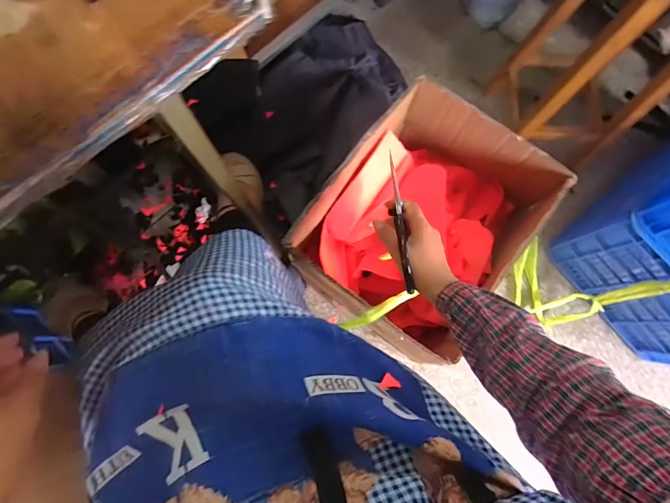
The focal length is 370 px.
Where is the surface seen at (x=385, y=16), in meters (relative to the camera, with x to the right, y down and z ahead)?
(0.159, -0.744, 1.169)

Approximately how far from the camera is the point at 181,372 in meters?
0.354

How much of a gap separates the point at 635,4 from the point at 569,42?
53.5cm

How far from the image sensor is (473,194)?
0.779 m

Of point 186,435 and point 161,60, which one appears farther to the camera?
point 186,435

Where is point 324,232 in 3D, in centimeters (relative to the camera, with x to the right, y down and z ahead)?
(-2.0, -3.8, 72.5)

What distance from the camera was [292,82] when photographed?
1043 mm

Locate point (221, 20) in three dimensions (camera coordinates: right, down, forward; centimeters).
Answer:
(-8.4, -17.2, 27.5)

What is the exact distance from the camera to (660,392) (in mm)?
926

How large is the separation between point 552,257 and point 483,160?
1.519 ft

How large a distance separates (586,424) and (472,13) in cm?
130.0

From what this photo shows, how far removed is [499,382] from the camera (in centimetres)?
38.3

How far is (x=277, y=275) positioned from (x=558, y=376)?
0.312 m

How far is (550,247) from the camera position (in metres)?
1.003

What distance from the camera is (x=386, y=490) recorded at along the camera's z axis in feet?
1.013

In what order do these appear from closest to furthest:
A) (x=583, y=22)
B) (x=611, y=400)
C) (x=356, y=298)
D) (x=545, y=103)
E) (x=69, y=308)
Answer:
(x=611, y=400) → (x=356, y=298) → (x=69, y=308) → (x=545, y=103) → (x=583, y=22)

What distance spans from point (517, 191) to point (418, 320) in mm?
315

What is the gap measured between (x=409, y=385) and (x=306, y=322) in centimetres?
13.0

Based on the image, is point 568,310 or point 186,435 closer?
point 186,435

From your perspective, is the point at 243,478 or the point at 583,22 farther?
the point at 583,22

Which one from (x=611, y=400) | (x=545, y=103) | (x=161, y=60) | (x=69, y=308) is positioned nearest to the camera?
(x=161, y=60)

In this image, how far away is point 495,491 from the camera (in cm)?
32.8

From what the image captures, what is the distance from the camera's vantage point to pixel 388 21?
1176 millimetres
